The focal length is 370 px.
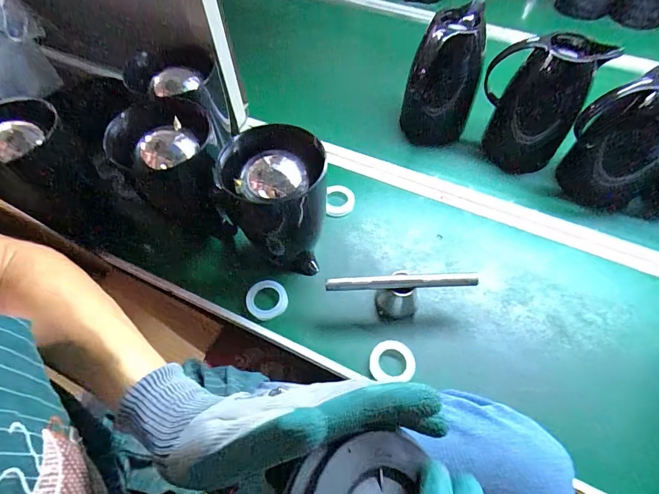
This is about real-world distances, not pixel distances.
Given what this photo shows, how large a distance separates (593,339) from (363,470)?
0.448 metres

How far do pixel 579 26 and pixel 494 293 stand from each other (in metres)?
0.894

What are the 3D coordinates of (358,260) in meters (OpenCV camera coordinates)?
(0.045, 0.021, 0.571)

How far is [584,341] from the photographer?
50.7 centimetres

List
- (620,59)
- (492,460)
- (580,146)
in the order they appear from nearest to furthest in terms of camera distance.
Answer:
(492,460) → (580,146) → (620,59)

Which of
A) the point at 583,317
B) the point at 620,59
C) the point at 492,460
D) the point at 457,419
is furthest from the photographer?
the point at 620,59

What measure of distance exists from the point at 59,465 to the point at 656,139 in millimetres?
768

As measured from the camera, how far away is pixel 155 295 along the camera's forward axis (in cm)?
57.9

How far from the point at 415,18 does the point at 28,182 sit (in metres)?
1.086

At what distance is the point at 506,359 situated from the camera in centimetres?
49.8

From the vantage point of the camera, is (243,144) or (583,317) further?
(583,317)

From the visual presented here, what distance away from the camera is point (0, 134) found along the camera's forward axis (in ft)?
1.642

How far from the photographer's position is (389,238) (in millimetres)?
596

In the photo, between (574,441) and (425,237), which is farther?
(425,237)

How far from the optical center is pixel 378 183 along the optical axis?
2.169 ft

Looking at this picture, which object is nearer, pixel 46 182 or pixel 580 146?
pixel 46 182

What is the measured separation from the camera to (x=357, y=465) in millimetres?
220

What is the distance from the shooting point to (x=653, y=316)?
1.695 feet

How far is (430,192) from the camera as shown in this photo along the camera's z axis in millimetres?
637

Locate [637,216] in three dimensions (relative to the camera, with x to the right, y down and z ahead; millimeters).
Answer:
(505, -51, 603)

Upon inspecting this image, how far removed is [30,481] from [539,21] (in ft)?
4.560

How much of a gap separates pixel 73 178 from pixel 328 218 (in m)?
0.368

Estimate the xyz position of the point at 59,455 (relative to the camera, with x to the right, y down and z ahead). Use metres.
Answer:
(-0.162, 0.125, 0.221)
